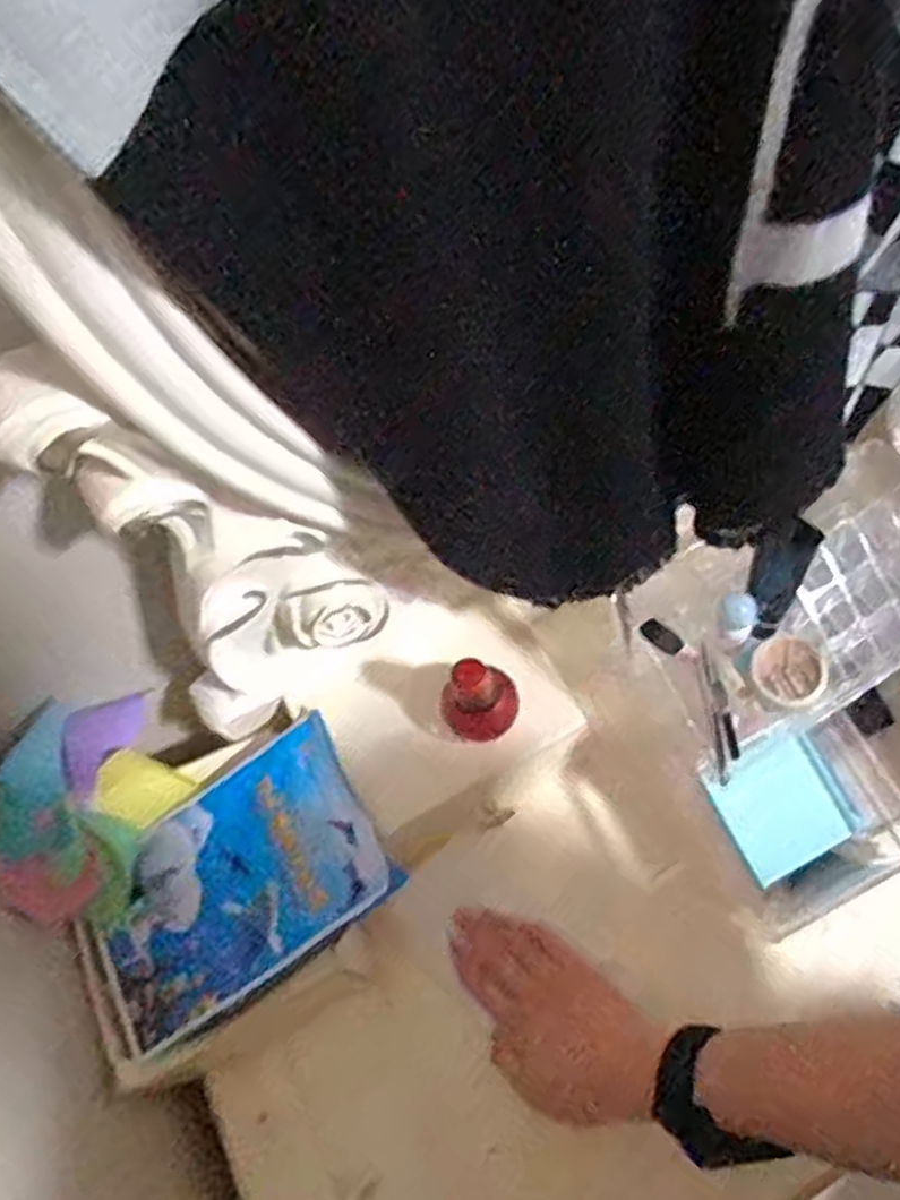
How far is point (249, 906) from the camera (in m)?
0.578
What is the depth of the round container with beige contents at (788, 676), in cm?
57.5
